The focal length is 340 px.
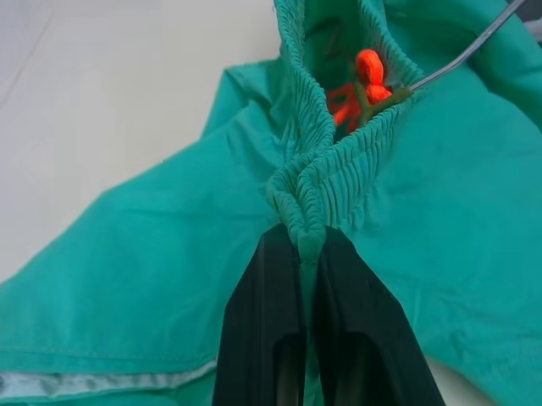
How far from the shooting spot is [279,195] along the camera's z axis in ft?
0.284

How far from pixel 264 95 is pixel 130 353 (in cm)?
15.1

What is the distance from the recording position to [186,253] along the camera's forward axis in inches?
6.20

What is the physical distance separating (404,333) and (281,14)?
111 millimetres

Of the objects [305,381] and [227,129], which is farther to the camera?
[227,129]

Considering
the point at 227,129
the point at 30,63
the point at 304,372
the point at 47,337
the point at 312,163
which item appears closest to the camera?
the point at 304,372

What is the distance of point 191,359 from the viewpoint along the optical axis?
13.2 centimetres

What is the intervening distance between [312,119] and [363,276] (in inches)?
2.30

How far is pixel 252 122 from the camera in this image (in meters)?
0.193

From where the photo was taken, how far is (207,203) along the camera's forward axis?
0.170 metres

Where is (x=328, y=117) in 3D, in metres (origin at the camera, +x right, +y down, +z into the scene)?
(0.018, -0.027, 0.104)

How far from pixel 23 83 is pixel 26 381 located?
267 millimetres

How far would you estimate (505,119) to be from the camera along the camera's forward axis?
0.158 meters

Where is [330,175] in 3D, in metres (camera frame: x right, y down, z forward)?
(0.017, -0.008, 0.094)

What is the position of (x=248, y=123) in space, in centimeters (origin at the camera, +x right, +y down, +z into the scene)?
(-1.3, -4.6, 19.3)

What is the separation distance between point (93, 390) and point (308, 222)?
11.8 cm

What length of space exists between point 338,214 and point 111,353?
10.8 centimetres

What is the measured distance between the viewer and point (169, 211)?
169 millimetres

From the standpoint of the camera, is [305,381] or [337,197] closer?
[305,381]

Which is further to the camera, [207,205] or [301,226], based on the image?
[207,205]

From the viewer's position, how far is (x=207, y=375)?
0.427 feet

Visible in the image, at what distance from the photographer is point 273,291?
66 millimetres

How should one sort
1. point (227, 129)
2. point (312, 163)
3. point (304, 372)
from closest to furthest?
point (304, 372) < point (312, 163) < point (227, 129)
